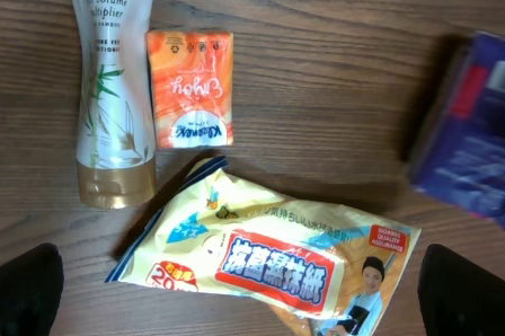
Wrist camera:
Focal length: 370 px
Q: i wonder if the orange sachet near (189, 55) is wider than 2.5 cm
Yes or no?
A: Yes
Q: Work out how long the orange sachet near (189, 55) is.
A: Based on the photo, the length of the orange sachet near (189, 55) is estimated at 7.3 cm.
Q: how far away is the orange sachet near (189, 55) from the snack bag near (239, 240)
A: Between the snack bag near (239, 240) and the orange sachet near (189, 55), the distance is 13.7 cm.
